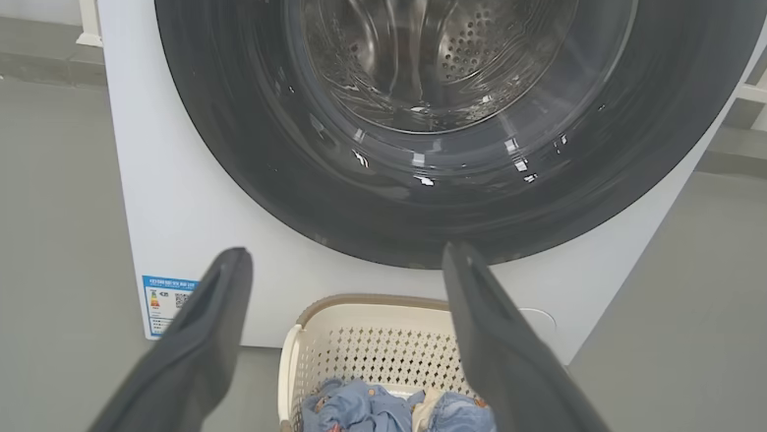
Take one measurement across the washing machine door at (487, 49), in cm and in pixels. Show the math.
True size ≈ 46.7 cm
Edges: (163, 49), (752, 49)
Apparent size = 752 − 163 = 589 px
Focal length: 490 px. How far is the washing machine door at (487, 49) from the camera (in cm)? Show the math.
Depth = focal length × true size ÷ apparent size = 490 × 46.7 ÷ 589 = 38.9 cm
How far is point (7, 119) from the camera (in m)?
1.016
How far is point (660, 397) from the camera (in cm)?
67.7
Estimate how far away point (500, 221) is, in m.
0.478
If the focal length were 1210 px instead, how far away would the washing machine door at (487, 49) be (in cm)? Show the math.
Depth = focal length × true size ÷ apparent size = 1210 × 46.7 ÷ 589 = 95.9 cm
